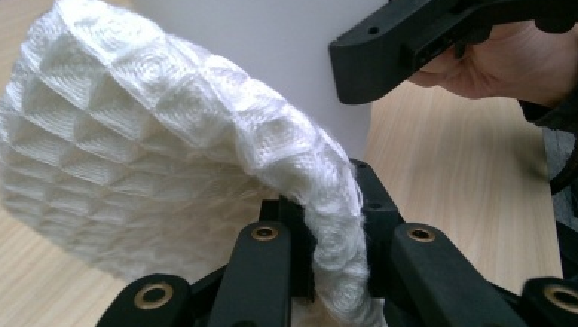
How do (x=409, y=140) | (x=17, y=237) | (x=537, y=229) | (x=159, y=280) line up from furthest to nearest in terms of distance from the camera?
(x=409, y=140) → (x=537, y=229) → (x=17, y=237) → (x=159, y=280)

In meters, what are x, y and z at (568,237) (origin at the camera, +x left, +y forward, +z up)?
(-0.203, 0.226, -0.053)

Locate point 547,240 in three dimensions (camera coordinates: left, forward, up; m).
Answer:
(-0.184, 0.222, -0.054)

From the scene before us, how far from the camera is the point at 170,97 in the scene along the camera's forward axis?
0.068 metres

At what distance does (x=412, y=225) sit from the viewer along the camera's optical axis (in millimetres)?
75

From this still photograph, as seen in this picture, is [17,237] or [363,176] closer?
[363,176]

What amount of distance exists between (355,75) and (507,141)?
275 millimetres

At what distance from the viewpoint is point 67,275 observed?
0.181 m

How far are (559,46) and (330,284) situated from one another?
177 millimetres

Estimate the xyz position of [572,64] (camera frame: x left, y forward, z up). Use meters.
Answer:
(-0.152, 0.168, 0.053)

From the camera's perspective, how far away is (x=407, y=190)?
24.1 cm

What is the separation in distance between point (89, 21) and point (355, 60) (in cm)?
5.9

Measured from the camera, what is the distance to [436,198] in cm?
23.9

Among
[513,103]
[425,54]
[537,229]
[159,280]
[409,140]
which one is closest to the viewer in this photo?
[159,280]

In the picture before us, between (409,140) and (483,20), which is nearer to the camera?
(483,20)

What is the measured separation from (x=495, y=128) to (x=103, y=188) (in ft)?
1.081

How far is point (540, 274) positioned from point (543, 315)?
0.198 m

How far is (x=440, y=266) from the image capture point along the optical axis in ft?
0.200

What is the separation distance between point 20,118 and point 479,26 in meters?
0.117

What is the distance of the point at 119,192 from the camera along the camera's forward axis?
90mm

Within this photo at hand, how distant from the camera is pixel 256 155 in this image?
71 millimetres

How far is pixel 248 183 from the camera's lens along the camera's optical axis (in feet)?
0.319
